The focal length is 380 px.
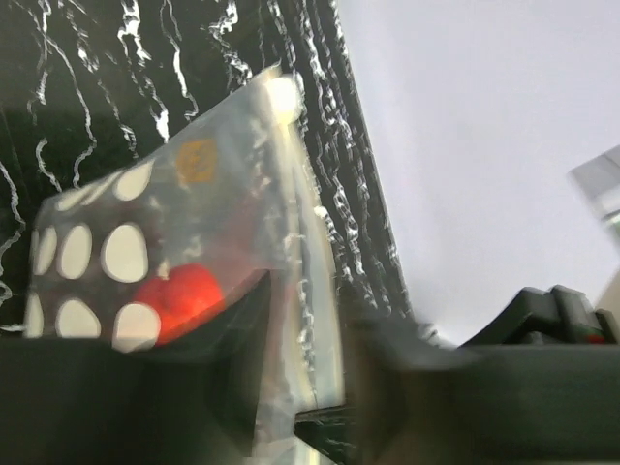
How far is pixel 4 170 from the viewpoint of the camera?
27.1 cm

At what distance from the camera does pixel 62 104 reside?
0.30 m

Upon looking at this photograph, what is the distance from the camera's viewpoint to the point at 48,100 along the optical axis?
11.76 inches

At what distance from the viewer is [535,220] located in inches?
23.31

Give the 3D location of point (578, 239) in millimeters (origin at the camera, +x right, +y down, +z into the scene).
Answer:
(400, 6, 559)

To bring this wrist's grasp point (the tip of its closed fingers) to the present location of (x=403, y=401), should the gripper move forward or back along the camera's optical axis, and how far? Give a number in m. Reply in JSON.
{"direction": "back", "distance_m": 0.109}

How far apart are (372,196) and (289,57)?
0.833 feet

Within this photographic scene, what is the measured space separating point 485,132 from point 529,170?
0.299 feet

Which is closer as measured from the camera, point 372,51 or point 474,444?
point 474,444

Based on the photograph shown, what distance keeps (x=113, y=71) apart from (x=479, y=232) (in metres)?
0.58

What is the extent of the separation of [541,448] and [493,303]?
71.2cm

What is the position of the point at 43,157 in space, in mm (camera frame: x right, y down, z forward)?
(-209, -61, 290)

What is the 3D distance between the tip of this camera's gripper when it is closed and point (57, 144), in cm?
26.7

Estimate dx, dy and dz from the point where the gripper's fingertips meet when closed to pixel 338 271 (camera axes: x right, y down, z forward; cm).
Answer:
(4.1, 3.2, 39.4)

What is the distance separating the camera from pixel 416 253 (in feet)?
2.29

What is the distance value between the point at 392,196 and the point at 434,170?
8.7 centimetres

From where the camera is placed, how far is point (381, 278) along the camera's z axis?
2.045ft

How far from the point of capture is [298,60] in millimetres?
545

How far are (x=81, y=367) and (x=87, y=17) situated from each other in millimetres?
402

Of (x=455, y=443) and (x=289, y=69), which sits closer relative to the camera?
(x=455, y=443)

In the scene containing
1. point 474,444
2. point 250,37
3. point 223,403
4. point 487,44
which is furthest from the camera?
point 487,44

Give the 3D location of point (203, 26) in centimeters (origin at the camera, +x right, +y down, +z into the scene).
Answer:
(-12.2, -23.8, 42.6)

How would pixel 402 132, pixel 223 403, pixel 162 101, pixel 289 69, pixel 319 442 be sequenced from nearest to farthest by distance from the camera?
pixel 223 403
pixel 319 442
pixel 162 101
pixel 289 69
pixel 402 132

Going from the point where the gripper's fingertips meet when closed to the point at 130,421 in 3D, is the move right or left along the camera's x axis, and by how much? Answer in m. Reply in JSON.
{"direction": "left", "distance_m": 0.018}

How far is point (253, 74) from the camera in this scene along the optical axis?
47.4cm

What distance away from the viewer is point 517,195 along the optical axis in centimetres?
60.0

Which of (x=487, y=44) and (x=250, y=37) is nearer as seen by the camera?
(x=250, y=37)
